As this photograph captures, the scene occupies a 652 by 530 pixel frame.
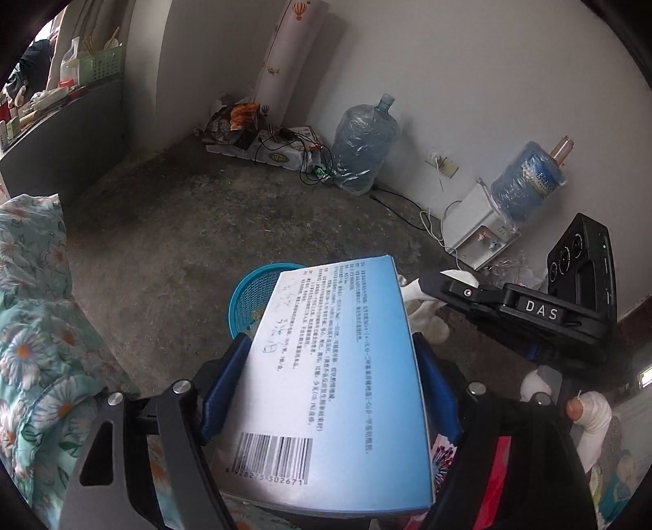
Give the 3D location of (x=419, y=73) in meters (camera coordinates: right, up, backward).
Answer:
(0.425, 0.908, -0.812)

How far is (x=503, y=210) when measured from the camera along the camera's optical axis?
37.27 inches

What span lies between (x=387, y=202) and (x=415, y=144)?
1.125ft

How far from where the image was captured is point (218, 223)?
2.568ft

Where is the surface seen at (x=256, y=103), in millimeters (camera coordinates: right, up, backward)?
(-298, 727, -863)

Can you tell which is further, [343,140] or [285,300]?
[343,140]

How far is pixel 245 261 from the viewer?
75.0cm

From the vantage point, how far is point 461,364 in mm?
864

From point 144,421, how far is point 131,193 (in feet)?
3.241

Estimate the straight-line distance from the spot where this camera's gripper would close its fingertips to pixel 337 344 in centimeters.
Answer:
2.8

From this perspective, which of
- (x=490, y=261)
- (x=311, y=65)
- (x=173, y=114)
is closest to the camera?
(x=173, y=114)

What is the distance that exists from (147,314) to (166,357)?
0.129 m

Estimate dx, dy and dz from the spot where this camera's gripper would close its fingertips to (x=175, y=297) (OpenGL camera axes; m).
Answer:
(-0.420, -0.032, -0.475)

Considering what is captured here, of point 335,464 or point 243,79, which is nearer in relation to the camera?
point 335,464

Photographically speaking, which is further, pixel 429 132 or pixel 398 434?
pixel 429 132

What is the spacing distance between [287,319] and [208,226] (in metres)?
0.759

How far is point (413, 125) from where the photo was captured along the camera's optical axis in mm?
1018

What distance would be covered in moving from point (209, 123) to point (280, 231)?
22.78 inches

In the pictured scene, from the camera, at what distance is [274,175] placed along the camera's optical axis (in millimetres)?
1014

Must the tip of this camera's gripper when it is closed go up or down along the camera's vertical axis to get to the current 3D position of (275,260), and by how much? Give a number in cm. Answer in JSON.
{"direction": "up", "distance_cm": 7.7}

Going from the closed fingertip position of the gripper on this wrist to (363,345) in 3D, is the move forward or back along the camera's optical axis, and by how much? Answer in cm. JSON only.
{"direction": "back", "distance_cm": 3.1}

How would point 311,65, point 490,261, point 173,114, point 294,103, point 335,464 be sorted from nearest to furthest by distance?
point 335,464 < point 173,114 < point 311,65 < point 294,103 < point 490,261

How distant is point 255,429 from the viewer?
0.242 feet

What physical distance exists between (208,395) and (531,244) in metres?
1.667

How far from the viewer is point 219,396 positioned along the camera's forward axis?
76 millimetres

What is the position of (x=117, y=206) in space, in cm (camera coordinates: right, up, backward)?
(-75.3, 24.1, -64.9)

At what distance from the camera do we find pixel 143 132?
2.443 feet
